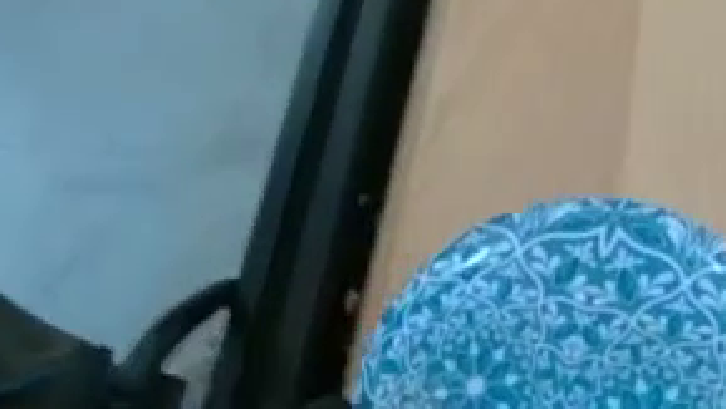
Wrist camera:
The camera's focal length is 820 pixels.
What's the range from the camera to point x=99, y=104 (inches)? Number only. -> 60
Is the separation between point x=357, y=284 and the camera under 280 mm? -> Yep.
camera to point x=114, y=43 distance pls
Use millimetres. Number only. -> 1588
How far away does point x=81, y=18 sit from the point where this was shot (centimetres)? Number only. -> 166
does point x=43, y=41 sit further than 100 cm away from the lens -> Yep.
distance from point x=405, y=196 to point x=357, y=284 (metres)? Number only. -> 0.02
